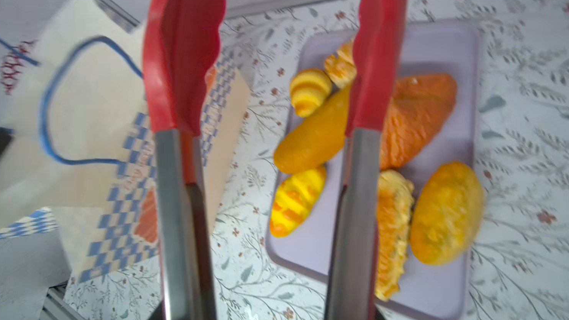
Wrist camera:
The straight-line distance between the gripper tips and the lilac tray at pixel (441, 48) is 42.0cm.
